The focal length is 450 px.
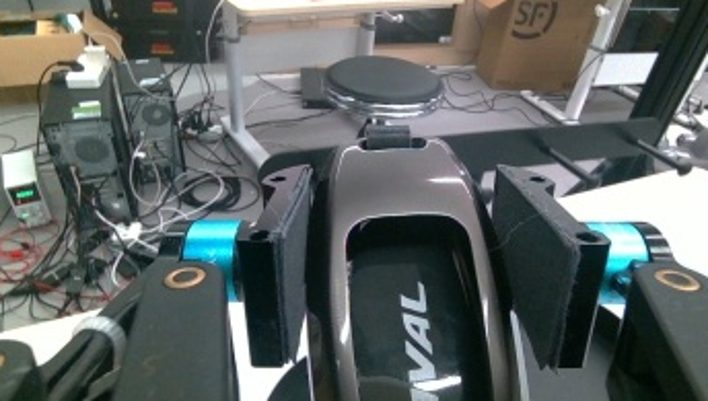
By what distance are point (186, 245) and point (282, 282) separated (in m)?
0.021

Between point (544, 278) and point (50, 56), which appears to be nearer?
point (544, 278)

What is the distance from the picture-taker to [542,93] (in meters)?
2.672

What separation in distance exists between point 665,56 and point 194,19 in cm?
222.4

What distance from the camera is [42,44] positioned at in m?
1.866

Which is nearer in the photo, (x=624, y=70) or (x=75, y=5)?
(x=624, y=70)

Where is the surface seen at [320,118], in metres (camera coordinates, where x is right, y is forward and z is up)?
(-0.162, 2.150, 0.396)

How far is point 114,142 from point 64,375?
4.602ft

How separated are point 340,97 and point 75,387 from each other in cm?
107.1

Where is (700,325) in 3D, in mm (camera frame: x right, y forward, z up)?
(47, 59, -17)

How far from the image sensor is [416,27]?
9.017 feet

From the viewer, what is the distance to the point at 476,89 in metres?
2.709

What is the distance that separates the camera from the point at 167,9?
240.1cm

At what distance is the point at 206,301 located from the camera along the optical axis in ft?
0.221

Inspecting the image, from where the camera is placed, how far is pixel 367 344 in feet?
0.291

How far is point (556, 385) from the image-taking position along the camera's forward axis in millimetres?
332

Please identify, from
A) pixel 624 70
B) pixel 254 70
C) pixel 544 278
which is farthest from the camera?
pixel 624 70
